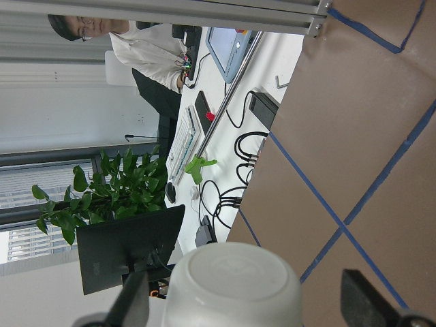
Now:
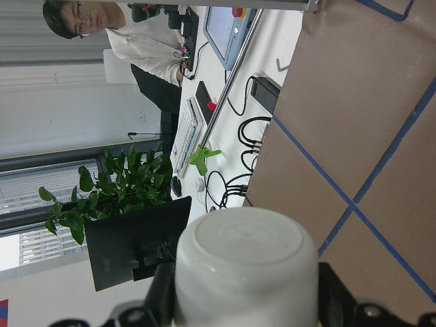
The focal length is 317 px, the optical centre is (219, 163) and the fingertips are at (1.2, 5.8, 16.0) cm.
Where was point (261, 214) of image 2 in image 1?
[250, 250]
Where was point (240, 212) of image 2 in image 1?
[231, 248]
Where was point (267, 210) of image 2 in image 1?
[256, 246]
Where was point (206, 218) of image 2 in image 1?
[199, 251]
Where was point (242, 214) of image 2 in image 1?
[232, 249]
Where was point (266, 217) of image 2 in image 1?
[255, 254]
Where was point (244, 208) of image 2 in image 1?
[234, 242]
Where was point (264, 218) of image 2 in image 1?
[253, 254]
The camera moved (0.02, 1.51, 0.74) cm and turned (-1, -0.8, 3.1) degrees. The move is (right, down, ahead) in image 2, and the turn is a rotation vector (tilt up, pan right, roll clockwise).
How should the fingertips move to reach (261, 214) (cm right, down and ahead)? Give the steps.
Match in image 1: (250, 250)
Lens distortion: small
Corrected for the turn = (250, 250) rotated by (1, 0.8, -3.1) degrees = (259, 242)
Disparity in y = 242 − 214 = 28 px
Pixels from centre = 242 − 163 = 79 px
Depth = (focal length × move down − pixels from centre × move ahead) ÷ disparity = (317 × 1.51 − 79 × 0.74) ÷ 28 = (478.67 − 58.46) ÷ 28 = 420.21 ÷ 28 = 15.0 cm
Right of the camera = (x − centre x) × depth ÷ focal length = (261 − 219) × 15.0 ÷ 317 = 2.0 cm
Down from the camera = (y − centre y) × depth ÷ focal length = (214 − 163) × 15.0 ÷ 317 = 2.4 cm
From the fingertips = (right, down, depth) − fingertips = (2.0, 2.4, 15.0) − (1.2, 5.8, 16.0) = (0.8, -3.4, -1.0) cm
Between the fingers? no
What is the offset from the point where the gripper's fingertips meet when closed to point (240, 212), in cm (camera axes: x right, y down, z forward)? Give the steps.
Match in image 1: (231, 248)
Lens distortion: small
Corrected for the turn = (231, 248) rotated by (1, 0.8, -3.1) degrees = (240, 241)
Disparity in y = 241 − 212 = 29 px
Pixels from centre = 241 − 163 = 78 px
Depth = (focal length × move down − pixels from centre × move ahead) ÷ disparity = (317 × 1.51 − 78 × 0.74) ÷ 29 = (478.67 − 57.72) ÷ 29 = 420.95 ÷ 29 = 14.5 cm
Right of the camera = (x − centre x) × depth ÷ focal length = (240 − 219) × 14.5 ÷ 317 = 1.0 cm
Down from the camera = (y − centre y) × depth ÷ focal length = (212 − 163) × 14.5 ÷ 317 = 2.2 cm
From the fingertips = (right, down, depth) − fingertips = (1.0, 2.2, 14.5) − (1.2, 5.8, 16.0) = (-0.2, -3.6, -1.5) cm
Between the fingers? no
